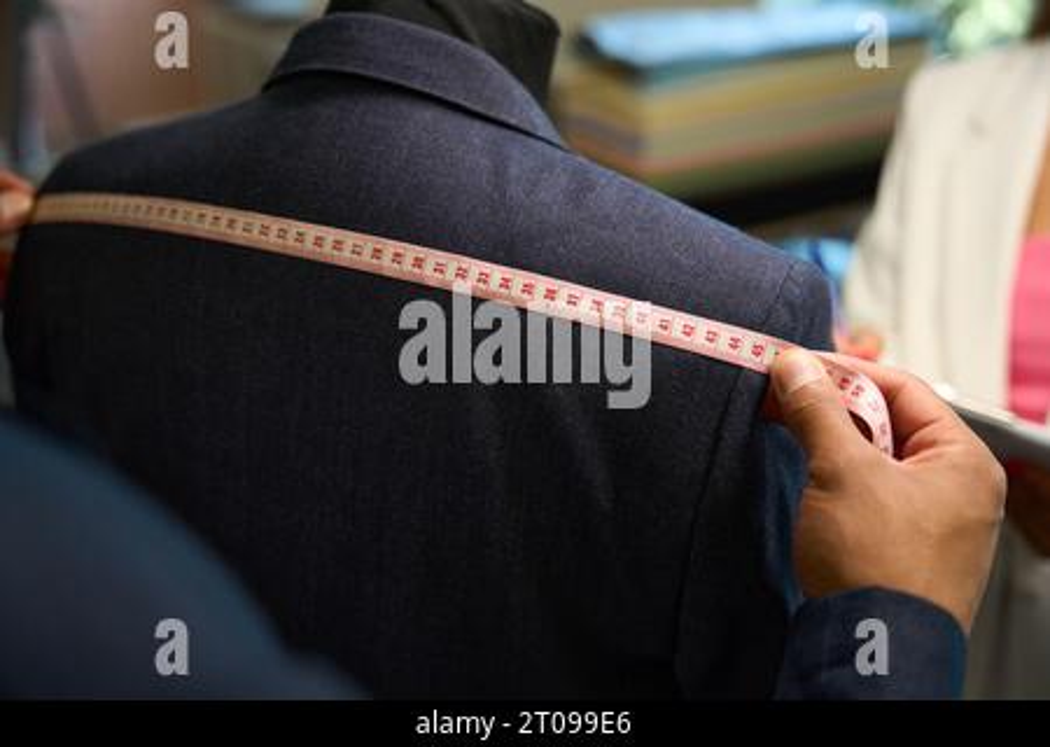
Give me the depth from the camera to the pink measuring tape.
about 37.2 inches

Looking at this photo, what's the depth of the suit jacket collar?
about 38.6 inches

